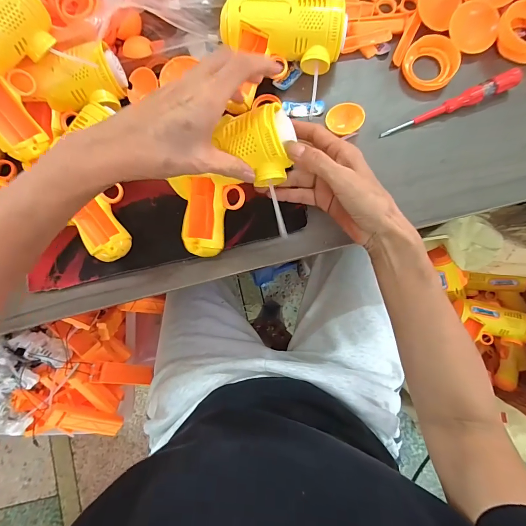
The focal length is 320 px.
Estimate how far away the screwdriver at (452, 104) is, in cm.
35.6
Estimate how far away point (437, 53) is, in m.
0.35
